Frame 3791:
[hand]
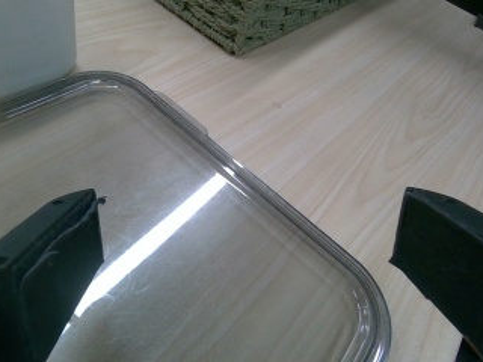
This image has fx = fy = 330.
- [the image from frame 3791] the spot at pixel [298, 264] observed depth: 153 mm
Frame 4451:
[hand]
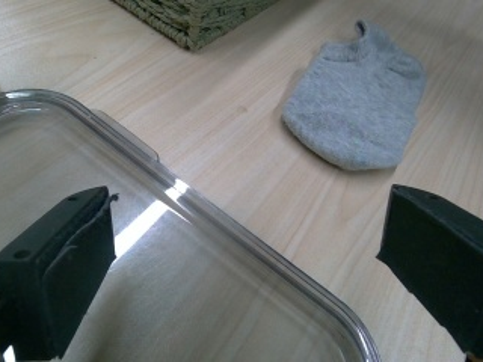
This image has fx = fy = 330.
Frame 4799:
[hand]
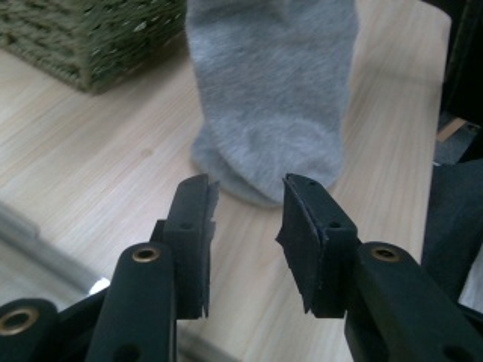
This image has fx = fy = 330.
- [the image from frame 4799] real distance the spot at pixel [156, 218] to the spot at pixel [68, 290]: 47 mm
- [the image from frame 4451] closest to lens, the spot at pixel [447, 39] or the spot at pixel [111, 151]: The spot at pixel [111, 151]
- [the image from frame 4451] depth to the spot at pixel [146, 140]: 159 mm
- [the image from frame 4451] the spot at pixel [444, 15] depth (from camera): 347 mm
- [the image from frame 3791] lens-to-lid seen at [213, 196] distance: 163 mm
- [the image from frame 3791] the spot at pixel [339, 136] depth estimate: 220 mm
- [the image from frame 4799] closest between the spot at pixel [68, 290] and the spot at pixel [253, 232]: The spot at pixel [68, 290]
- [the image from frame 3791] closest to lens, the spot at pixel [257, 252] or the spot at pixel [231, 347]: The spot at pixel [231, 347]
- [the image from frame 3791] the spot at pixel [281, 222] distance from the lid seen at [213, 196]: 36 mm
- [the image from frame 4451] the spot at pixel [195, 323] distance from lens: 120 mm
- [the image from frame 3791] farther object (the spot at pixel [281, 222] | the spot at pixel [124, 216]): The spot at pixel [281, 222]
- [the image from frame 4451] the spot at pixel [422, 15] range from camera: 332 mm
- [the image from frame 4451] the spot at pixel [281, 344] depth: 125 mm
